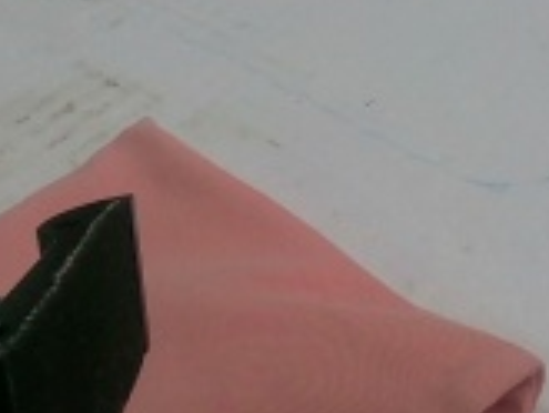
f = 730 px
Can you see whether point [8, 311] or point [168, 14] is farther from the camera?
point [168, 14]
In this picture, how far from the camera is point [84, 14] in centimetres? Digits only.
32.8
Out of point [181, 108] and point [510, 358], which is closer in?
point [510, 358]
Point [48, 294] is how far from the camera in centimetres? Digits only.
7.9
What's the distance to point [487, 188] from the camera position in centimetres? Digits only.
22.7
